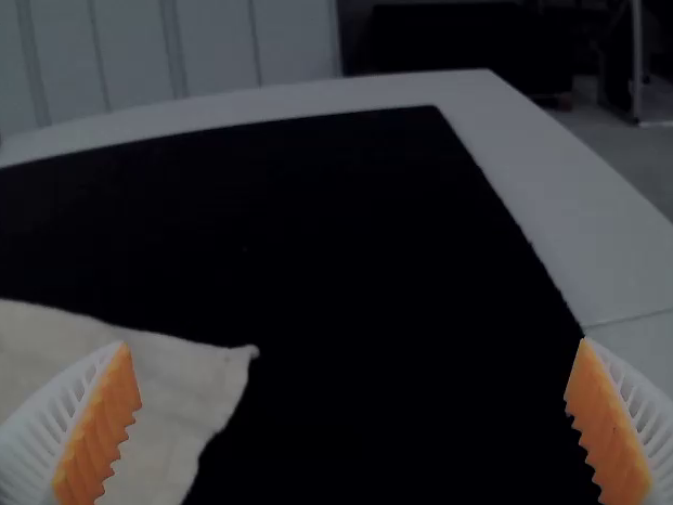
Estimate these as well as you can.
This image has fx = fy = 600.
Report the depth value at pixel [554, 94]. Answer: 127.0 in
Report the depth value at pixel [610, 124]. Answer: 119.5 in
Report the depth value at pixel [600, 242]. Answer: 21.1 in
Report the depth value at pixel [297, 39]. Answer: 133.0 in
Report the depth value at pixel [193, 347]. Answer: 16.6 in
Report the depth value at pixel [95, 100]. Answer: 135.6 in
